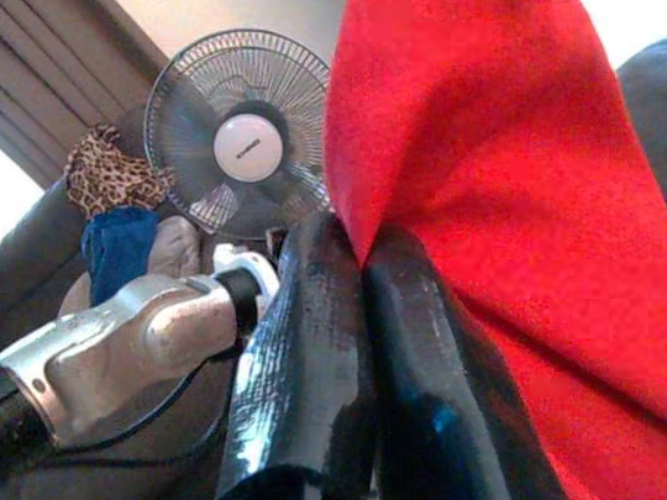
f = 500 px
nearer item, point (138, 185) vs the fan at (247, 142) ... the fan at (247, 142)
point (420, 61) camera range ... 8.0cm
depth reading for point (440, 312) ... 6.3cm
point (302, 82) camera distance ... 81.4cm
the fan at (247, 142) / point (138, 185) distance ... 87.3cm
